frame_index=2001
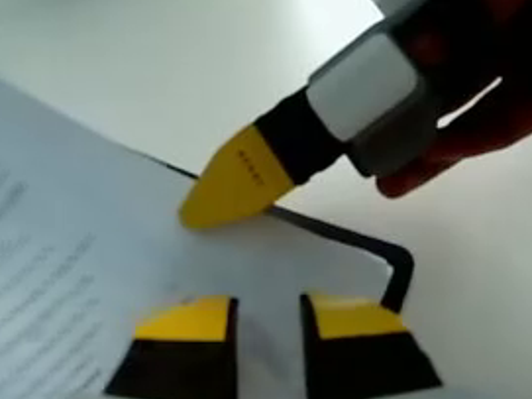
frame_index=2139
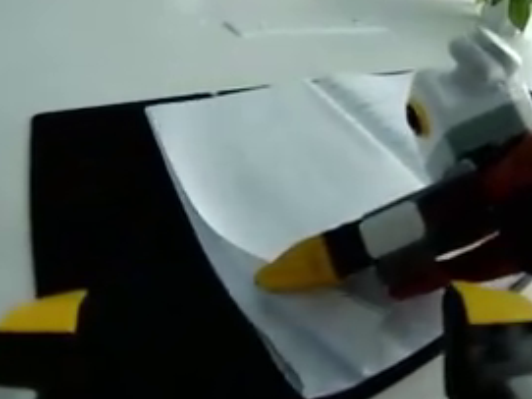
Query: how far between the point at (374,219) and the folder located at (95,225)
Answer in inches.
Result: 7.1
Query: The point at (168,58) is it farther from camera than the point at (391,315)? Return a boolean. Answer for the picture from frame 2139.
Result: true
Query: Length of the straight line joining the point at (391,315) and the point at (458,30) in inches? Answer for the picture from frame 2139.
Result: 28.6
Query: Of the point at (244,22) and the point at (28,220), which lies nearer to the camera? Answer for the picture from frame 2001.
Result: point at (28,220)
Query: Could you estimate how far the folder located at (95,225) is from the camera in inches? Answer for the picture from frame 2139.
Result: 10.4
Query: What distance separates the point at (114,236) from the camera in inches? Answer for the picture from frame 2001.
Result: 6.6
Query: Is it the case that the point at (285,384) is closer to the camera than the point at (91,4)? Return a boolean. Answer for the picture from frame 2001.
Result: true
